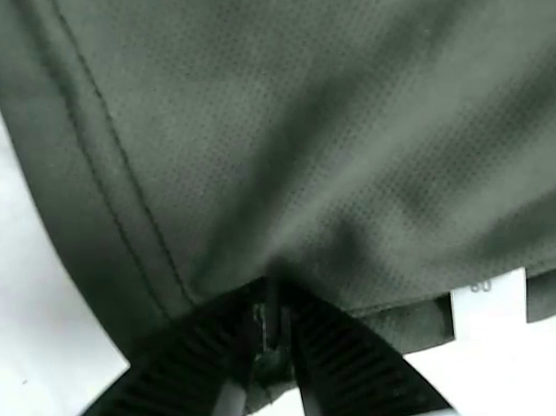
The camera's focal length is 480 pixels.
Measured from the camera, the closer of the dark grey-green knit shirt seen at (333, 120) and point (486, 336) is the dark grey-green knit shirt seen at (333, 120).
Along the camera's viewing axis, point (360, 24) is 4.0 inches out.
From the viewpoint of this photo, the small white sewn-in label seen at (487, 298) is 4.8 inches away.
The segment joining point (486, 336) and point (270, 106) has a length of 3.3 inches.
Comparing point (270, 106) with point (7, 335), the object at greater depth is point (7, 335).
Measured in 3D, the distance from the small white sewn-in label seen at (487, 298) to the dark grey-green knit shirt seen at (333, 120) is 2.5 inches.
